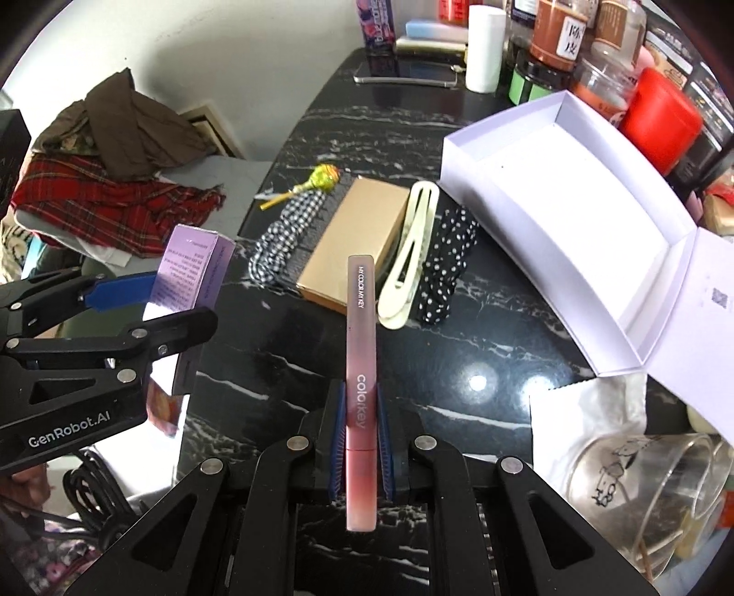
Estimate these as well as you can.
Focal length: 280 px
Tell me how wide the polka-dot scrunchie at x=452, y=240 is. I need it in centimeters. 2.7 cm.
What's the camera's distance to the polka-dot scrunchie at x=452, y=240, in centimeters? 19.1 cm.
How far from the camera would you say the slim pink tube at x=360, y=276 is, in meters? 0.131 m.
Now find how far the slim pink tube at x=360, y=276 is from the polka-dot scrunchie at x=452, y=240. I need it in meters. 0.095 m.
